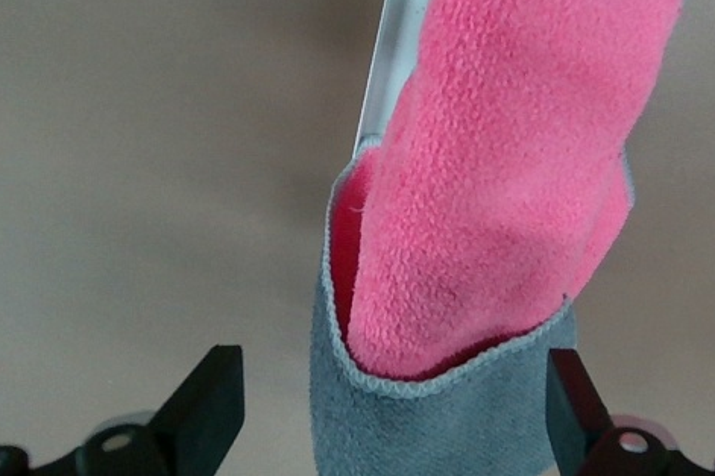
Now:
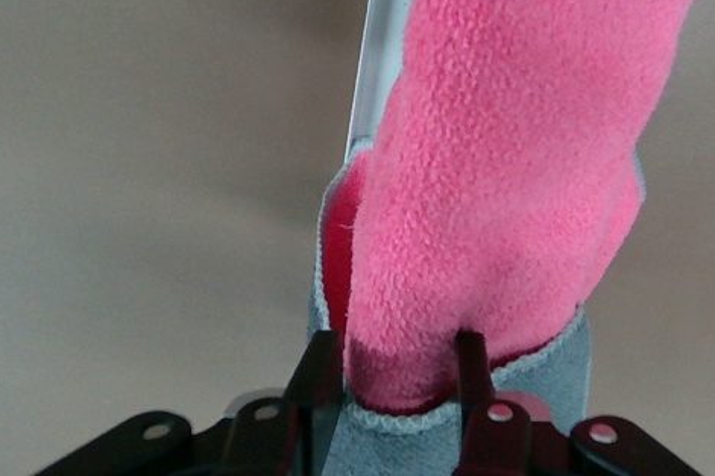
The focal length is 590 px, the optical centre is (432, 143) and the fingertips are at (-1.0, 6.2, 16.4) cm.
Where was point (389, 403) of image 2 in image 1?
[389, 370]
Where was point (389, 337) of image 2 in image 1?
[393, 308]
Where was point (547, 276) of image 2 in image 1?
[537, 262]
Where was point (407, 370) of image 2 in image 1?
[408, 340]
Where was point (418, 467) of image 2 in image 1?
[412, 433]
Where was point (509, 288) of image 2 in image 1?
[506, 272]
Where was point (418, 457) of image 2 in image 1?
[412, 422]
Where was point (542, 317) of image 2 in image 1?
[532, 301]
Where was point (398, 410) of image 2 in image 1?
[397, 376]
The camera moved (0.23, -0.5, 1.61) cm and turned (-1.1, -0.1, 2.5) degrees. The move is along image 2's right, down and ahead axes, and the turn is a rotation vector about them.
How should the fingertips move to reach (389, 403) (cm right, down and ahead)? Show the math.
Same point in image 1: (389, 370)
Lens distortion: small
Corrected for the turn = (389, 370) rotated by (1.1, 0.1, -2.5) degrees = (400, 359)
Disparity in y = 359 − 403 = -44 px
Pixels from centre = 359 − 143 = 216 px
Depth = (focal length × move down − pixels from centre × move ahead) / disparity = (590 × (-0.5) − 216 × 1.61) / (-44) = (-295 − 347.76) / (-44) = -642.76 / (-44) = 14.6 cm
Right of the camera = (x − centre x) × depth / focal length = (389 − 432) × 14.6 / 590 = -1.1 cm
Down from the camera = (y − centre y) × depth / focal length = (403 − 143) × 14.6 / 590 = 6.4 cm
Offset = (right, down, depth) − fingertips = (-1.1, 6.4, 14.6) − (-1.0, 6.2, 16.4) = (-0.1, 0.2, -1.8) cm
If I closed now, would that point be between the fingertips? yes
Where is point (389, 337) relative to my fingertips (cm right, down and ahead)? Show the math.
Same point in image 1: (393, 308)
Lens distortion: small
Corrected for the turn = (393, 308) rotated by (1.1, 0.1, -2.5) degrees = (401, 297)
Disparity in y = 297 − 337 = -40 px
Pixels from centre = 297 − 143 = 154 px
Depth = (focal length × move down − pixels from centre × move ahead) / disparity = (590 × (-0.5) − 154 × 1.61) / (-40) = (-295 − 247.94) / (-40) = -542.94 / (-40) = 13.6 cm
Right of the camera = (x − centre x) × depth / focal length = (389 − 432) × 13.6 / 590 = -1.0 cm
Down from the camera = (y − centre y) × depth / focal length = (337 − 143) × 13.6 / 590 = 4.5 cm
Offset = (right, down, depth) − fingertips = (-1.0, 4.5, 13.6) − (-1.0, 6.2, 16.4) = (0.0, -1.7, -2.8) cm
If I closed now, would that point be between the fingertips? no
